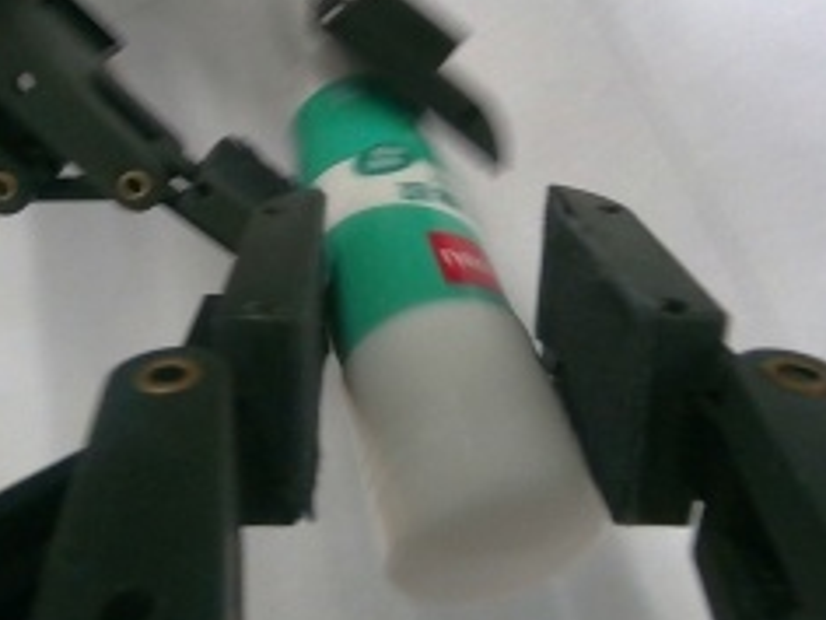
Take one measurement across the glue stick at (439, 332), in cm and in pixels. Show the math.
Physical size ≈ 2.0 cm
Edge pixels: (340, 356), (514, 315)
Size in pixels = √((514 − 340)² + (356 − 315)²) = 179 px
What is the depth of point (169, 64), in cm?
23.3
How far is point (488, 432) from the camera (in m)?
0.075
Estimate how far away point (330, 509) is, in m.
0.164
